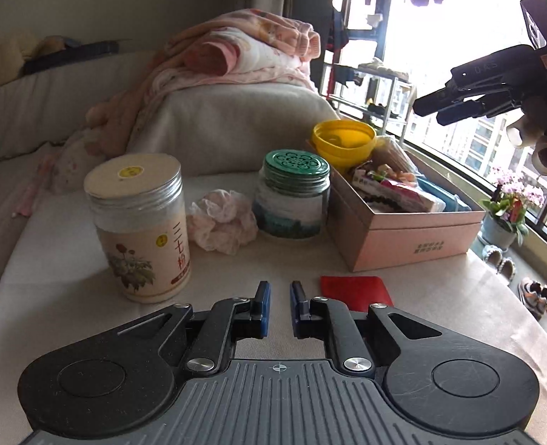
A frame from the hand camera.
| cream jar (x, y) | (139,230) |
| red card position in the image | (354,292) |
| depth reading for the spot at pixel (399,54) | 1988 mm |
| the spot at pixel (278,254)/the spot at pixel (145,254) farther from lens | The spot at pixel (278,254) |
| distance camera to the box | 242 mm |
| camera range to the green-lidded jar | 243 mm |
